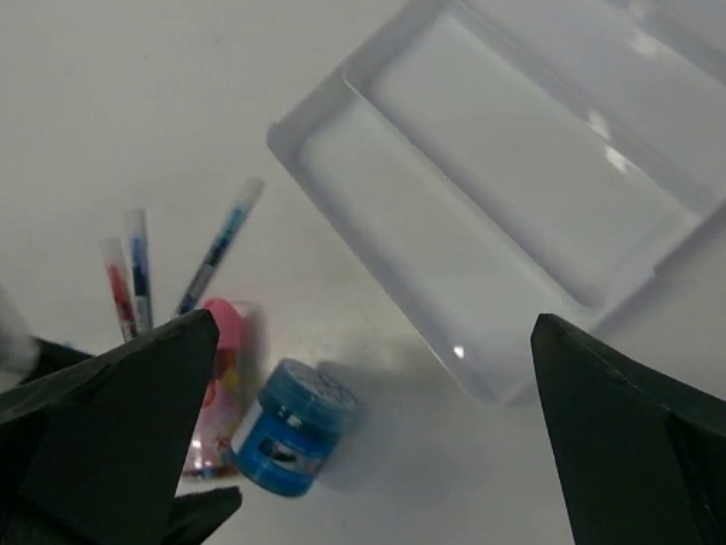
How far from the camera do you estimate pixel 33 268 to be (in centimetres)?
54.5

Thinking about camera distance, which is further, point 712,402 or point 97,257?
point 97,257

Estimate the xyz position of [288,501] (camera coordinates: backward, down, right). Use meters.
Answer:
(-0.418, 0.169, -0.054)

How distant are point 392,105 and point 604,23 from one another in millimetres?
170

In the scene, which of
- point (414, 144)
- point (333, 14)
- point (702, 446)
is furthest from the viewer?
point (333, 14)

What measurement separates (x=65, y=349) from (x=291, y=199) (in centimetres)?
22.8

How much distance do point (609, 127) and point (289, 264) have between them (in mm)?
260

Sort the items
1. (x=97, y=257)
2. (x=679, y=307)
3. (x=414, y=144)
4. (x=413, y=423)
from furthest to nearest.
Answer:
(x=97, y=257), (x=414, y=144), (x=413, y=423), (x=679, y=307)

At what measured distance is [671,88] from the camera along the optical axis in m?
0.370

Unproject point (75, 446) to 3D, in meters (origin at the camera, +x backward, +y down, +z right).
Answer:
(-0.090, 0.027, -0.045)

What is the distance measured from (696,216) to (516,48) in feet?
0.580

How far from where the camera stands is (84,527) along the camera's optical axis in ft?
0.305

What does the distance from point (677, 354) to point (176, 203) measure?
1.356 ft

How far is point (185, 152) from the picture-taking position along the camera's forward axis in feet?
1.665

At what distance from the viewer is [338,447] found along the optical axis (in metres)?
0.412

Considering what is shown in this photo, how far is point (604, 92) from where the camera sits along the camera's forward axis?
1.266 ft

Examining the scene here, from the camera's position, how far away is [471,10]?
42.8cm

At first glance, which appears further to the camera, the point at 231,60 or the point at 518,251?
the point at 231,60

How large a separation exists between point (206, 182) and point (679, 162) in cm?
37.6

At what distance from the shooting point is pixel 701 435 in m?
0.068

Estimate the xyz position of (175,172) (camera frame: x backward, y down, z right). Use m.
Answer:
(-0.507, -0.090, -0.169)

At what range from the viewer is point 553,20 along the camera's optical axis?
40.8 centimetres

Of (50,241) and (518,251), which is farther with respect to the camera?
(50,241)
